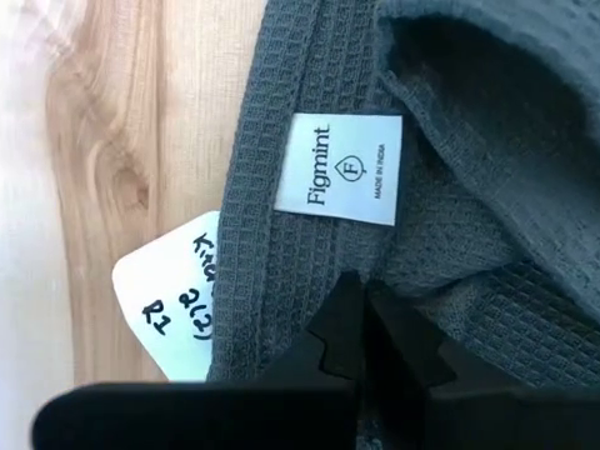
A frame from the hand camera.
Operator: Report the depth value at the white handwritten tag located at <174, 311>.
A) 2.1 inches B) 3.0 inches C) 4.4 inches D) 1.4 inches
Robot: C) 4.4 inches
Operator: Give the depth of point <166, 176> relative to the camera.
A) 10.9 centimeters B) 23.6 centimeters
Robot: A) 10.9 centimeters
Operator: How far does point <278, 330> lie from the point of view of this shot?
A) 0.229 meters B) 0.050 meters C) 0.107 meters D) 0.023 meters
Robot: C) 0.107 meters
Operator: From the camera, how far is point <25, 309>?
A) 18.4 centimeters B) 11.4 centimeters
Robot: B) 11.4 centimeters
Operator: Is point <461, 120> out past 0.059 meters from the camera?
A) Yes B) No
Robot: A) Yes
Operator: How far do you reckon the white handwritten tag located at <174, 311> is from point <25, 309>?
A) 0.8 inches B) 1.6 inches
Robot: B) 1.6 inches
